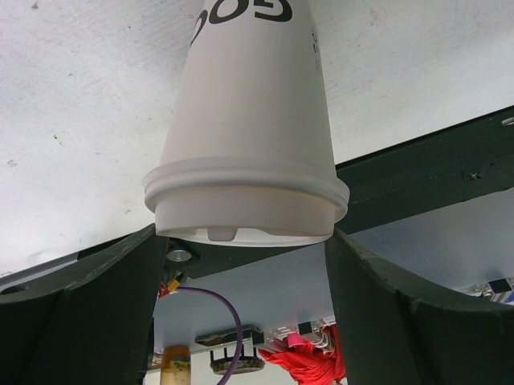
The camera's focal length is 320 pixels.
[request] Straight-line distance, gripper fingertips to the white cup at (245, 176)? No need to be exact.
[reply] About 6 centimeters.
